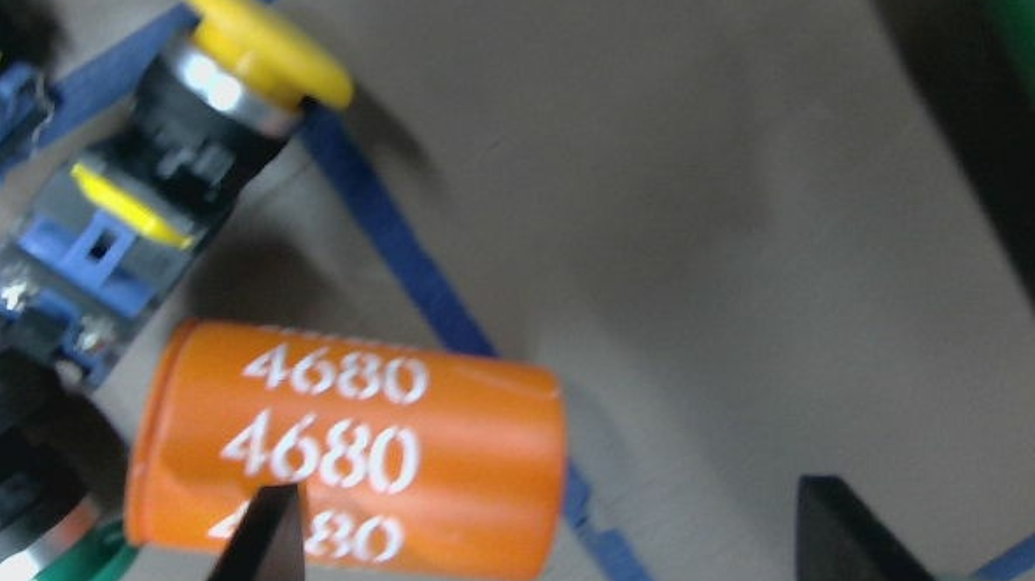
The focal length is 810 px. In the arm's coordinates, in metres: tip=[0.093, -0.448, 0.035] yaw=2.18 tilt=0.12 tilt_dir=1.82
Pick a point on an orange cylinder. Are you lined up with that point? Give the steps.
Orange cylinder: at (426, 454)
Where the gripper would land: (542, 499)
Gap right in the image ≈ -0.023 m
Gap up in the image ≈ 0.012 m
Image right, in the arm's axes = (cos(yaw), sin(yaw)) = (cos(2.18), sin(2.18)) = (-0.572, 0.820)
Image up, in the arm's axes = (-sin(yaw), cos(yaw)) = (-0.820, -0.572)
Move = gap right × image right + gap up × image up = -0.023 × (-0.572, 0.820) + 0.012 × (-0.820, -0.572) = (0.003, -0.026) m
Goal = tip + move = (0.093, -0.448) + (0.003, -0.026) = (0.096, -0.474) m
Distance to move = √(0.003² + (-0.026)²) = 0.026 m
Lined up (within 0.02 m)? 0.026 ≥ 0.02, so no
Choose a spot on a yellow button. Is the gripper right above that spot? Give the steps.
Yellow button: at (242, 34)
Where the gripper would land: (542, 499)
Gap right in the image ≈ -0.052 m
Gap up in the image ≈ 0.091 m
Image right, in the arm's axes = (cos(yaw), sin(yaw)) = (cos(2.18), sin(2.18)) = (-0.572, 0.820)
Image up, in the arm's axes = (-sin(yaw), cos(yaw)) = (-0.820, -0.572)
Move = gap right × image right + gap up × image up = -0.052 × (-0.572, 0.820) + 0.091 × (-0.820, -0.572) = (-0.045, -0.095) m
Goal = tip + move = (0.093, -0.448) + (-0.045, -0.095) = (0.048, -0.543) m
Distance to move = √((-0.045)² + (-0.095)²) = 0.105 m
Lined up (within 0.02 m)? 0.105 ≥ 0.02, so no
